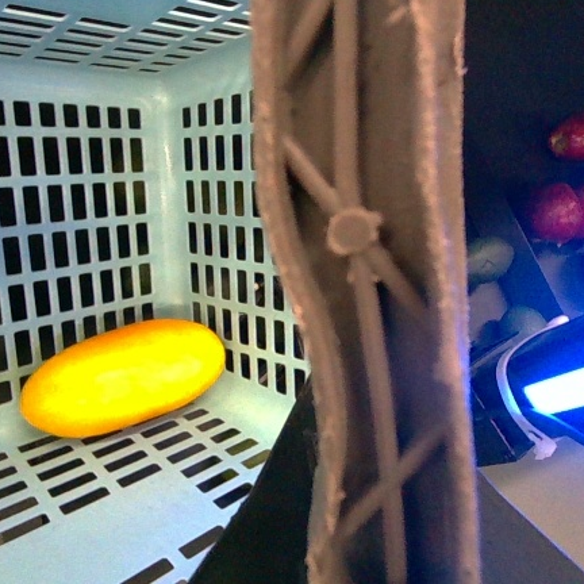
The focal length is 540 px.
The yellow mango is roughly 2.1 inches across.
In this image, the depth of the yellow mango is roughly 12.2 inches.
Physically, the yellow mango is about 4.6 inches in length.
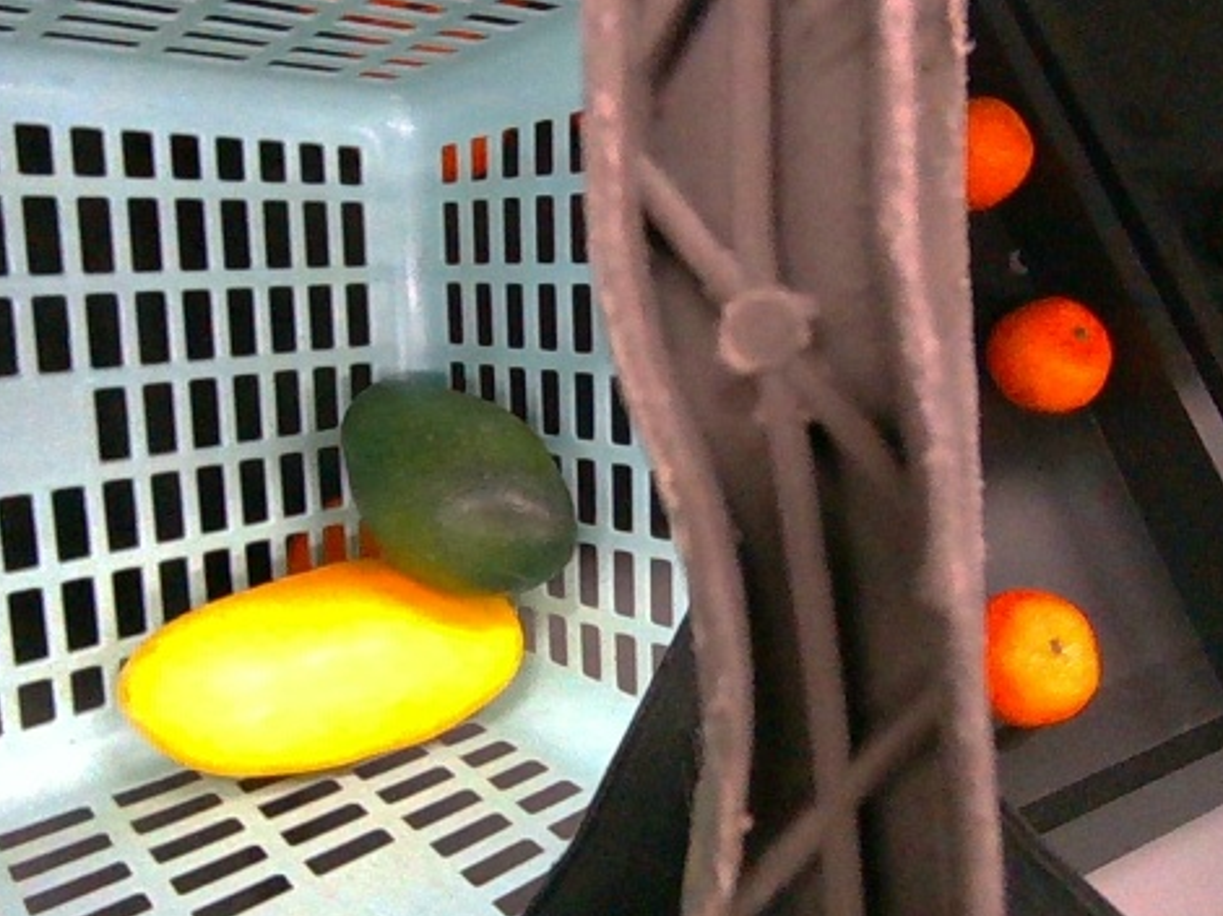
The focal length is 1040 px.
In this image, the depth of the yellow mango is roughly 11.3 inches.
